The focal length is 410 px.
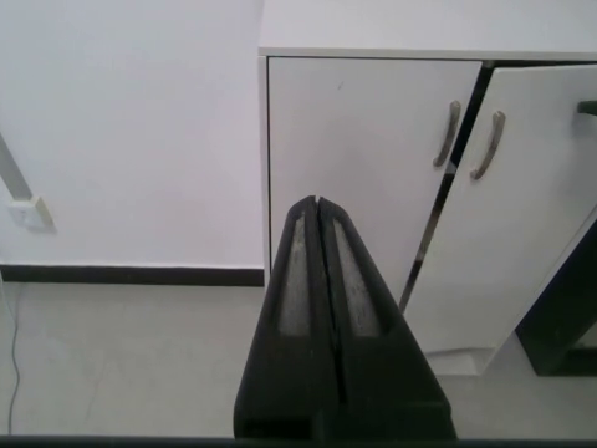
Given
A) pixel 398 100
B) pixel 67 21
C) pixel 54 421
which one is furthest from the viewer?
pixel 54 421

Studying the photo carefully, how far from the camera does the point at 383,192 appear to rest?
0.577m

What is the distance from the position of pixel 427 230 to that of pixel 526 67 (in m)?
0.276

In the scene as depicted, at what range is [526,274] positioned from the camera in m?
0.710

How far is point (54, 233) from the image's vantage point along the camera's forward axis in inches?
38.91

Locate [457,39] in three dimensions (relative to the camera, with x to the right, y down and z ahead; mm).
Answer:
(178, -207, 462)

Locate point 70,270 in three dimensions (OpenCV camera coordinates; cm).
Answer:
(-62.3, 12.8, 107.5)

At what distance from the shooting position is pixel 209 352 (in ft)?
3.254

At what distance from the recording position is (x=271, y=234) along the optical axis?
2.020 ft

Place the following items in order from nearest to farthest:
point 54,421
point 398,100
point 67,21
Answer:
point 398,100, point 67,21, point 54,421

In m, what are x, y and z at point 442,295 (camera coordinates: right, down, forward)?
(0.264, 0.132, 0.753)

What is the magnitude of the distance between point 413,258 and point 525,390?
1.869 feet

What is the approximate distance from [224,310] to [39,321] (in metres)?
0.484

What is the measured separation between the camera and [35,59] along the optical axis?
2.292 ft

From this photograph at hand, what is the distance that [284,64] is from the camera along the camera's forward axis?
442 millimetres

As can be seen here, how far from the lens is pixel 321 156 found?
0.528 metres

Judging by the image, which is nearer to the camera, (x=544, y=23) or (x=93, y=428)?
(x=544, y=23)

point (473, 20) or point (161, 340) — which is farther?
point (161, 340)

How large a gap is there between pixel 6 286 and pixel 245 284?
0.673m

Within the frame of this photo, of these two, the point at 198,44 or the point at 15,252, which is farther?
the point at 15,252

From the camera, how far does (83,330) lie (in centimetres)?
101.4

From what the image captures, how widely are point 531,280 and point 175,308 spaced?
32.65 inches

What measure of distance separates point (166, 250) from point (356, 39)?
77.0cm
